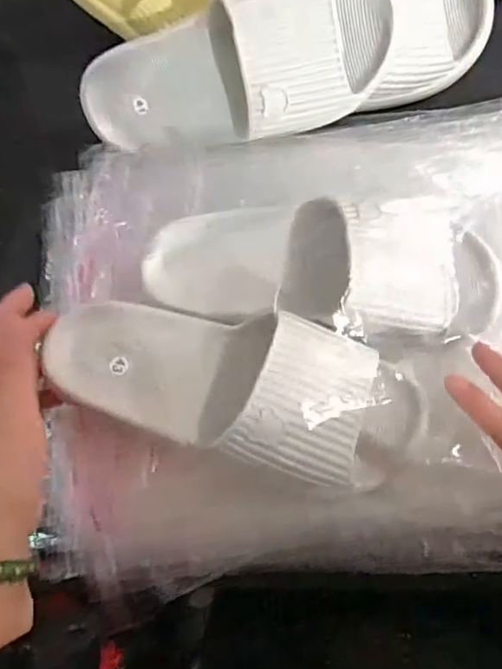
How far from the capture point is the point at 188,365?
1.310 ft

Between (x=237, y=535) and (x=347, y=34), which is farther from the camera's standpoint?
(x=347, y=34)

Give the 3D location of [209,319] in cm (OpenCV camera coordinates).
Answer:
(-2.7, -0.9, 41.1)

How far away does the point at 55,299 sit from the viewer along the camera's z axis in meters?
0.459

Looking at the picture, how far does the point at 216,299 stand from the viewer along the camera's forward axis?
41.6 centimetres

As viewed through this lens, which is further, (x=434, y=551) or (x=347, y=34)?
(x=347, y=34)

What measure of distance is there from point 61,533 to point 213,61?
0.379 meters

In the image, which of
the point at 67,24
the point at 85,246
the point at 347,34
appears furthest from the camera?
the point at 67,24

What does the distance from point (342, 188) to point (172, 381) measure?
18.8 cm

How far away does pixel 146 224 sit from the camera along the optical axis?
46.8 cm

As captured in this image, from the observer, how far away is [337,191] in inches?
16.16

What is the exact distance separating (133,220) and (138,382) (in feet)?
0.479

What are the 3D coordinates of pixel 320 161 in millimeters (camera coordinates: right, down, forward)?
(58, -137, 446)

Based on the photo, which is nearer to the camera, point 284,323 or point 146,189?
point 284,323

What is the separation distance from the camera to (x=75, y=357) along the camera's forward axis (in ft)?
1.311

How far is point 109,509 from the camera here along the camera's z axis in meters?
0.380

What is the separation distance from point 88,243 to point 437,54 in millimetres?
340

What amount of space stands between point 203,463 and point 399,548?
0.469ft

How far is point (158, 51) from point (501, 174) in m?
0.295

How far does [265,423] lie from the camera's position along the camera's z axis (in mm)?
343

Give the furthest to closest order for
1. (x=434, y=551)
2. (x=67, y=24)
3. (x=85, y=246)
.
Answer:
(x=67, y=24) > (x=85, y=246) > (x=434, y=551)

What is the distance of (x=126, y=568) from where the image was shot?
366mm

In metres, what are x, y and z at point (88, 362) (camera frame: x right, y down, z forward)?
(-0.107, 0.021, 0.400)
